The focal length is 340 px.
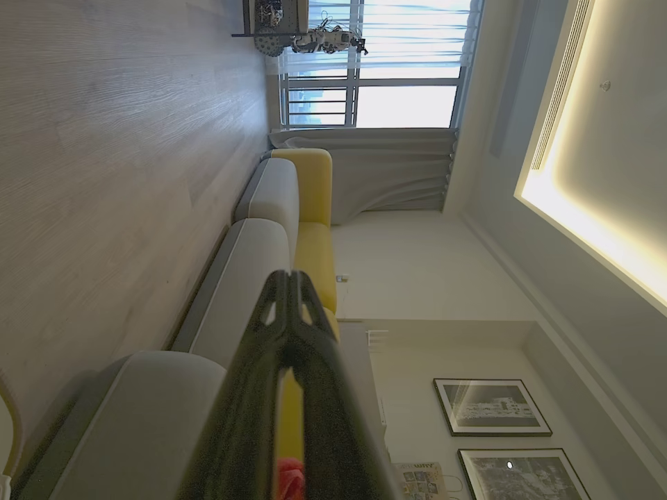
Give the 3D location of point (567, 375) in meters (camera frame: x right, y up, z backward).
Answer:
(1.584, -0.852, -2.453)

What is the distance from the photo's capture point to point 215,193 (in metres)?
1.662

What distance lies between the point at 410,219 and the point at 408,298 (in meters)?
1.538

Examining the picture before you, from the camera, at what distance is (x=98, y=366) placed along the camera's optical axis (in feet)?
2.411

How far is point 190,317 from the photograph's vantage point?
1.168 metres

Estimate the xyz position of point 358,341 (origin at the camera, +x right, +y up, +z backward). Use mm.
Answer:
(166, -630, -2396)

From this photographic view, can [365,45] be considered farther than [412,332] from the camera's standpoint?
Yes

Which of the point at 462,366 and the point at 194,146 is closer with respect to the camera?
the point at 194,146

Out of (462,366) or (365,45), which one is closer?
(462,366)

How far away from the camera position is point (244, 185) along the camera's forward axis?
2396 mm

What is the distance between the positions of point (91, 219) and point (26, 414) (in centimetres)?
40.1

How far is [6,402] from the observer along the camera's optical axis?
34.8 cm

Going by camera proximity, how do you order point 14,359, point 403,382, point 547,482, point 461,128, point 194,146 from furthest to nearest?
point 461,128 → point 403,382 → point 547,482 → point 194,146 → point 14,359

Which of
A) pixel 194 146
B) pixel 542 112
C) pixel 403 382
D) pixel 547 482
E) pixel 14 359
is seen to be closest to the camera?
pixel 14 359

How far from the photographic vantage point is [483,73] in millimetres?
3624

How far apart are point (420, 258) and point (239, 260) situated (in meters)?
2.324

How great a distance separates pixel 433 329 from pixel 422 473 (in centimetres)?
109.8

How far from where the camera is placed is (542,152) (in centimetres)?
323.5

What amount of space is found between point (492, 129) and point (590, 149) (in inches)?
47.68

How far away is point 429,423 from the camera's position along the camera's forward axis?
228.4 centimetres

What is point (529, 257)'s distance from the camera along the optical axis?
3.336m

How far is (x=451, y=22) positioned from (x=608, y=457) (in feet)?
12.579

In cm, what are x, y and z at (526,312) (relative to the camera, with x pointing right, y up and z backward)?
(152.1, -49.7, -285.3)
